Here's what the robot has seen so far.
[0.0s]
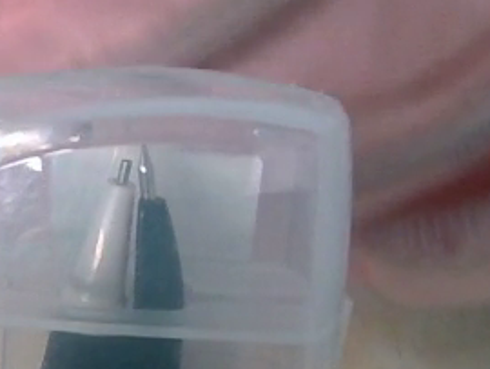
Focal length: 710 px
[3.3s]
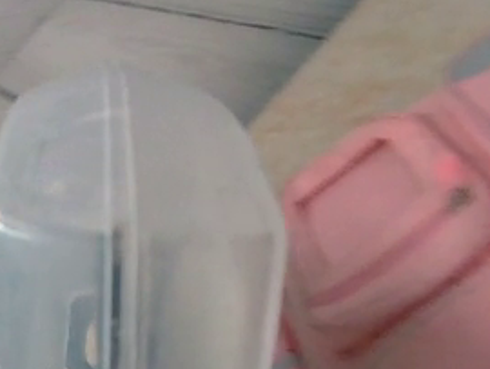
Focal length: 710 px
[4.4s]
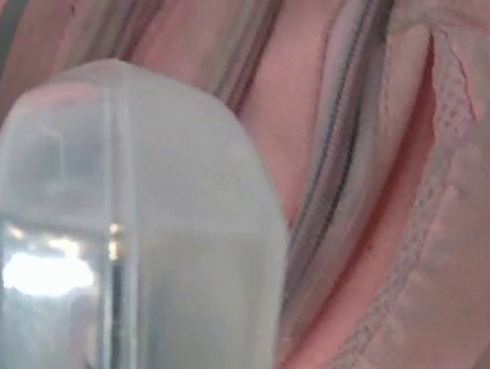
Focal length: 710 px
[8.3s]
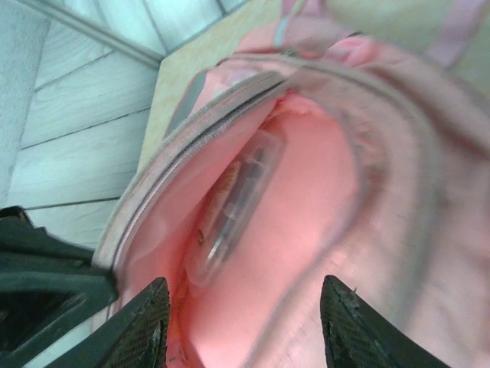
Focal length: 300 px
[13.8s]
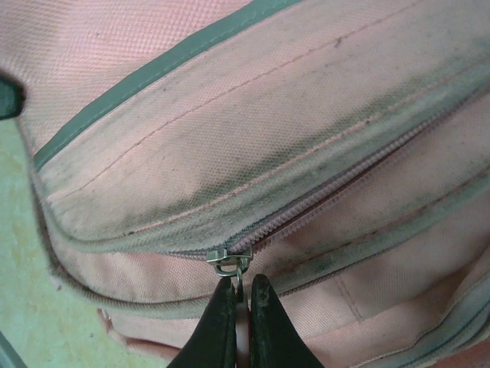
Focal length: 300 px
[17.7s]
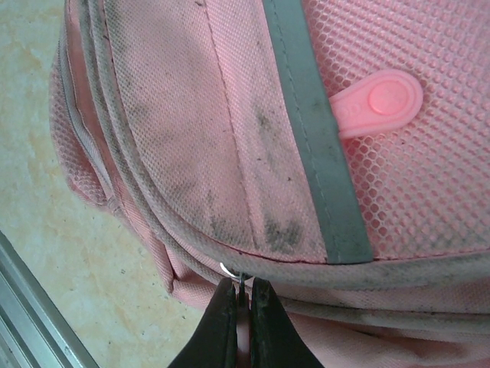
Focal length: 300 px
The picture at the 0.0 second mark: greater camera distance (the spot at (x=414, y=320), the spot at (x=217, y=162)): The spot at (x=414, y=320)
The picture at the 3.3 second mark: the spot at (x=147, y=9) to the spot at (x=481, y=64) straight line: 42.2cm
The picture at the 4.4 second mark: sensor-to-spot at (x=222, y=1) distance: 20.1cm
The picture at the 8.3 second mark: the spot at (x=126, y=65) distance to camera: 74.3cm
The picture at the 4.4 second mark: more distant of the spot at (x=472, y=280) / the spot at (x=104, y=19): The spot at (x=104, y=19)
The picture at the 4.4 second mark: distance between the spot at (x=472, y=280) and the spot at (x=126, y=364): 13.6cm
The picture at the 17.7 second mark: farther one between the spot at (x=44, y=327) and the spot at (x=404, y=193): The spot at (x=44, y=327)
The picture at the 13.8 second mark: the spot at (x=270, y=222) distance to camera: 14.5cm
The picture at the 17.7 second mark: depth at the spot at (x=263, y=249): 10.1cm
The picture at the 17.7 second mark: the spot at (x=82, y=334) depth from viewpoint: 24.5cm
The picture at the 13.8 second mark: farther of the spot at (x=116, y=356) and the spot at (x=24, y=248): The spot at (x=24, y=248)
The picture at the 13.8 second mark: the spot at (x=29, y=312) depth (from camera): 29.3cm
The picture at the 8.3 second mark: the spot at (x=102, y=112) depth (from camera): 70.9cm
